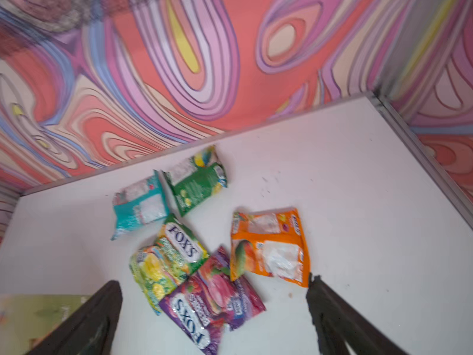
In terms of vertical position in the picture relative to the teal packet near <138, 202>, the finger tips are further down.
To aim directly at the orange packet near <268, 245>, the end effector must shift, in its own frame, down.
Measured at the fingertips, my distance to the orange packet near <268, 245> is 29.5cm.
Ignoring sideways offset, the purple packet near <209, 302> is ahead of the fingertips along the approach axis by 15.7cm.
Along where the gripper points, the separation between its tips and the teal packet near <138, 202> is 35.4cm.
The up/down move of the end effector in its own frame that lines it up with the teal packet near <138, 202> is 18.7cm down.
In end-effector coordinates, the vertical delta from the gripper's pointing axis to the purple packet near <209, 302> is 25.0cm down.
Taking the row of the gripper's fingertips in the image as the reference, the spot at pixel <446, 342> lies below it.
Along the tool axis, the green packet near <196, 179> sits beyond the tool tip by 36.8cm.
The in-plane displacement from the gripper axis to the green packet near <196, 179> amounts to 4.5cm left and 13.2cm down.
